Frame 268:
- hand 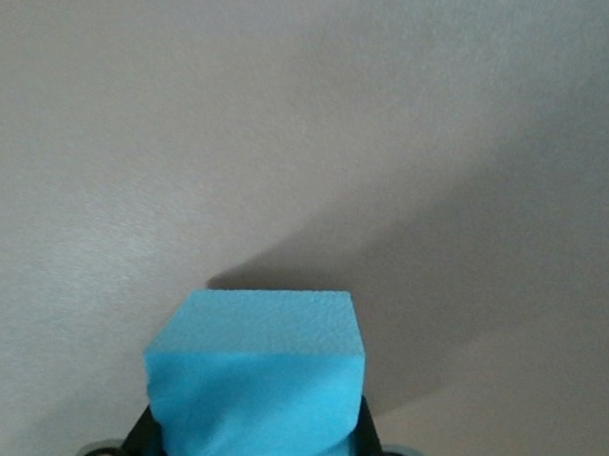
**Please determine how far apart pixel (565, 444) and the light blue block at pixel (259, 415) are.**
About 0.139 m

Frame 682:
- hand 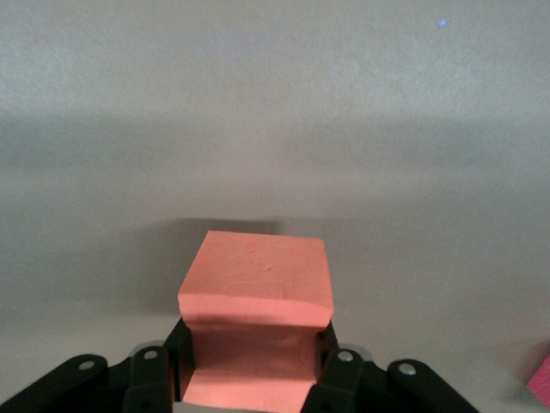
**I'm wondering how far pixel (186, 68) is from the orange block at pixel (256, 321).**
About 0.149 m

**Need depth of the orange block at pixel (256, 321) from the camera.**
About 0.128 m

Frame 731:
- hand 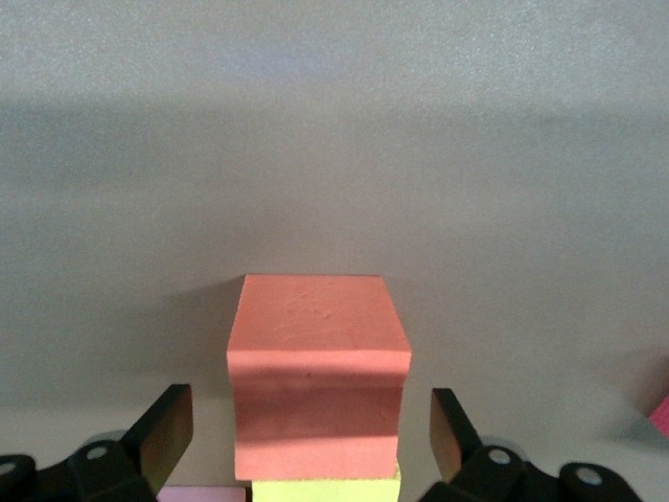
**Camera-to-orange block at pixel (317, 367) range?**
About 0.134 m

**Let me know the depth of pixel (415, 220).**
About 0.179 m

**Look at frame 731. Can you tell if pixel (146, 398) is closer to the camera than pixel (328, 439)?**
No

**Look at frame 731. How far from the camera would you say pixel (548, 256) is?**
About 0.191 m

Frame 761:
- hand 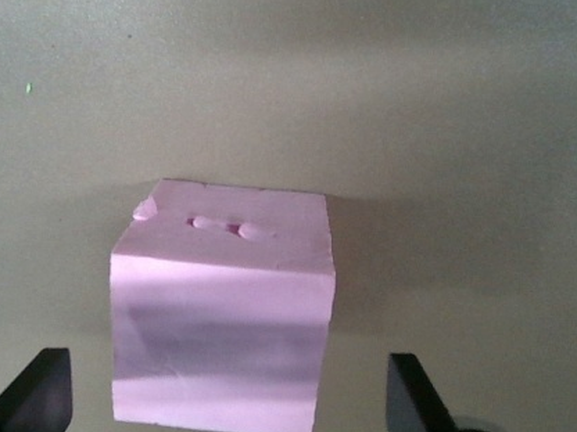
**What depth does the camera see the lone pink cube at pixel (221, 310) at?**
About 0.154 m

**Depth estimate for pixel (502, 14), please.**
About 0.176 m

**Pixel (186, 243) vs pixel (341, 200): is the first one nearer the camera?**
Yes

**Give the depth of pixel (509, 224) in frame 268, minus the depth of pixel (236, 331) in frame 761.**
0.023 m

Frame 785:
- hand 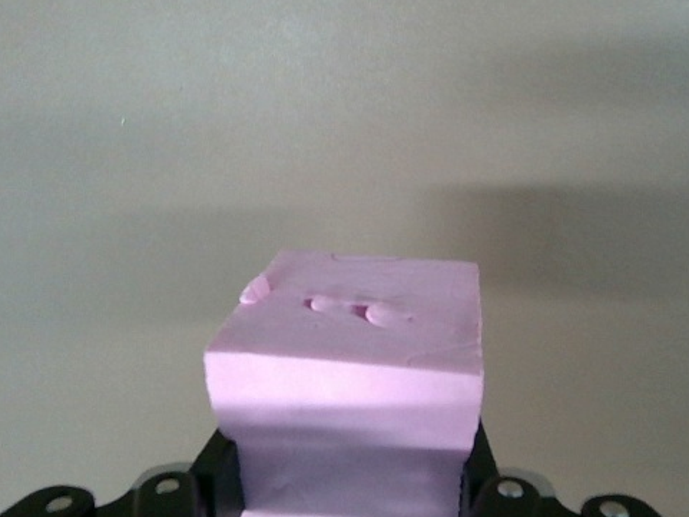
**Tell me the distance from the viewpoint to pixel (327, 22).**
About 0.296 m

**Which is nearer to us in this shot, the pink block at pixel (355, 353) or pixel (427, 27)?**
The pink block at pixel (355, 353)

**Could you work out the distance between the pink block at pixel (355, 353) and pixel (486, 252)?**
About 0.219 m

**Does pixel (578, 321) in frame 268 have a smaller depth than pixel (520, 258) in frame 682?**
Yes

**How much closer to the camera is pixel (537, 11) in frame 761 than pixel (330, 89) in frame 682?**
0.030 m

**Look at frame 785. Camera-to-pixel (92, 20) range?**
About 0.320 m

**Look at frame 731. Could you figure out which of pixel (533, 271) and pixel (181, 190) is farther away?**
Pixel (533, 271)

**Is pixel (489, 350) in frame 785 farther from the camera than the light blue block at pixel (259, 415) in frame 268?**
Yes

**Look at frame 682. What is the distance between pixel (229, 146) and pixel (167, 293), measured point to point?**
About 0.113 m

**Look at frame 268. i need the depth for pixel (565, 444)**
About 0.192 m

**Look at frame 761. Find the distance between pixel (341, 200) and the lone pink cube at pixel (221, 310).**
About 0.071 m

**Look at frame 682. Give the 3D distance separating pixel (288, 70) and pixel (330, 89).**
About 0.028 m

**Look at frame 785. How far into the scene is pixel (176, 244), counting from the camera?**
About 0.359 m

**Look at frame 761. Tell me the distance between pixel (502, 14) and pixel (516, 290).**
About 0.106 m

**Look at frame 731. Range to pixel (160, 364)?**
About 0.198 m

